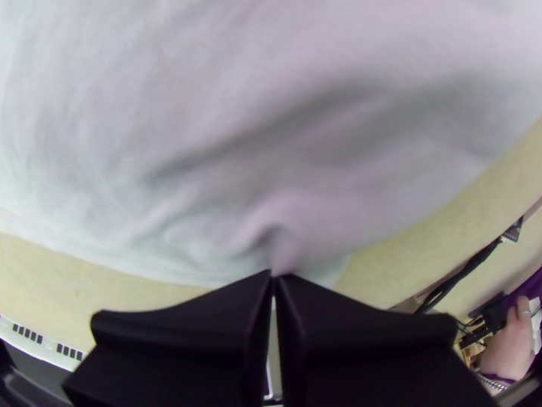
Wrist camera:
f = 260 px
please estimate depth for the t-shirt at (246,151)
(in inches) 2.9 inches.
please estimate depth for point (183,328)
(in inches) 1.5 inches.
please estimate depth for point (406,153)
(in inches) 3.1 inches.
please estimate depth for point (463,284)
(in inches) 7.8 inches.
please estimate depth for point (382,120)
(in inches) 2.8 inches.
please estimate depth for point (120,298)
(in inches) 5.1 inches.
